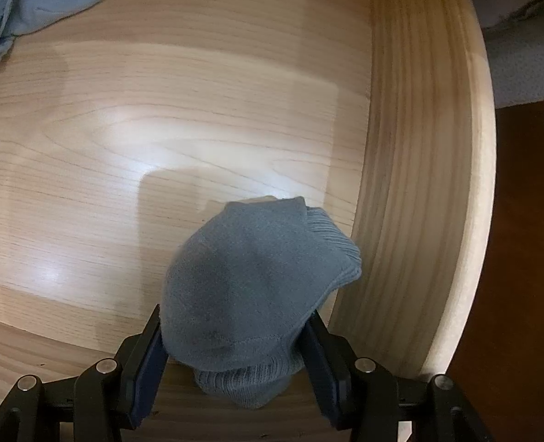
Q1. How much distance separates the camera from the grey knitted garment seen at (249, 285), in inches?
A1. about 3.7 inches

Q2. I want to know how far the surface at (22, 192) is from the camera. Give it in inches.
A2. about 4.1 inches

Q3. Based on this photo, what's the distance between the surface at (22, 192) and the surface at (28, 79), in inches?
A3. about 2.6 inches

